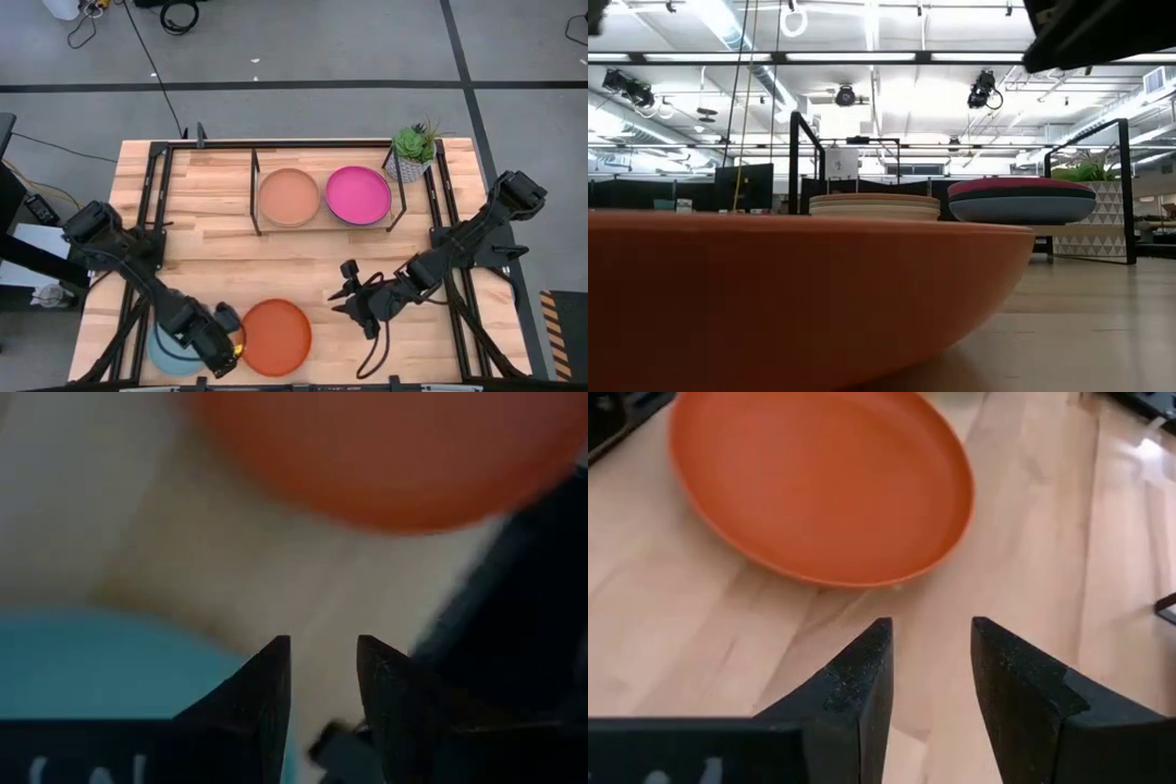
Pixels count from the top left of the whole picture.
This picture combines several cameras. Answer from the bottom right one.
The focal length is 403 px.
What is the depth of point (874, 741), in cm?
7.4
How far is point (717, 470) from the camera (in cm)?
23.7
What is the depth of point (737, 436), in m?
0.254
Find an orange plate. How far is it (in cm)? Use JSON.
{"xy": [822, 462], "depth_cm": 27.4}
